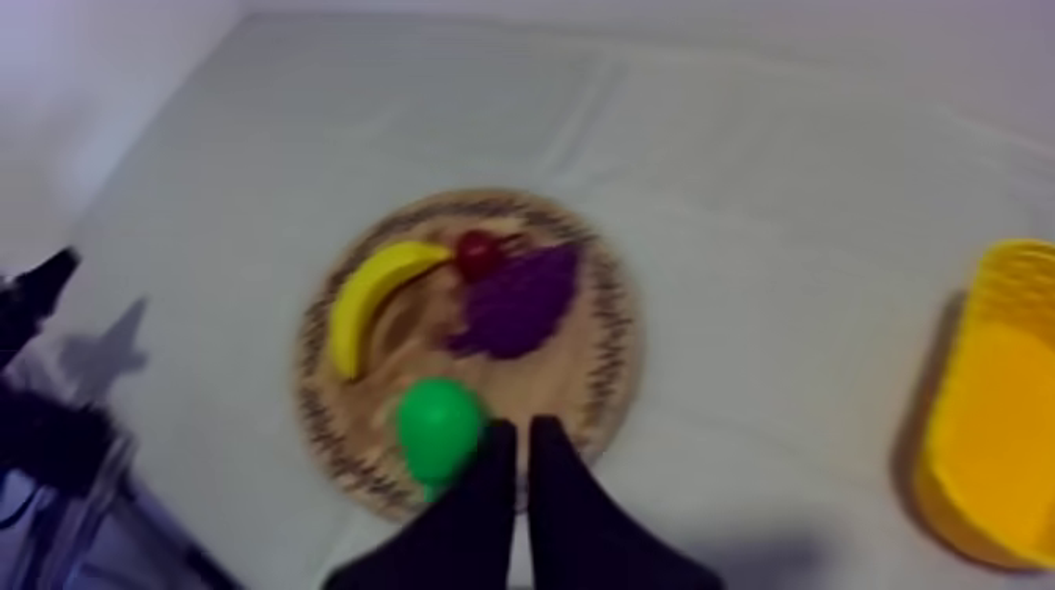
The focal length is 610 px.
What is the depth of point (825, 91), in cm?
54.5
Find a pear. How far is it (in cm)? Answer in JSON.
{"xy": [440, 427], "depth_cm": 40.9}
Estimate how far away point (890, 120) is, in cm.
51.5
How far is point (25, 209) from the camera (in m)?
0.667
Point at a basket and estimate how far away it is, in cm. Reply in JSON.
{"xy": [999, 422], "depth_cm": 37.0}
